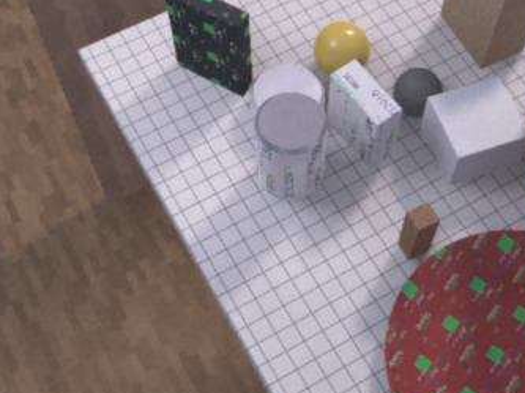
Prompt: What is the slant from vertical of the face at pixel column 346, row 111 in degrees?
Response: 0

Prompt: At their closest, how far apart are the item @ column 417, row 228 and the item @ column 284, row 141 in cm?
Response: 11

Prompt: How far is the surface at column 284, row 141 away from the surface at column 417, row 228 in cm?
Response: 16

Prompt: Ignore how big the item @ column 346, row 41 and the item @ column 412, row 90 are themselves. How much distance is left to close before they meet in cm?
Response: 4

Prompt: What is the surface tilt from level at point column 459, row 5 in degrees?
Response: 90

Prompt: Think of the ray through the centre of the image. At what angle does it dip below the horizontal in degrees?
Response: 63

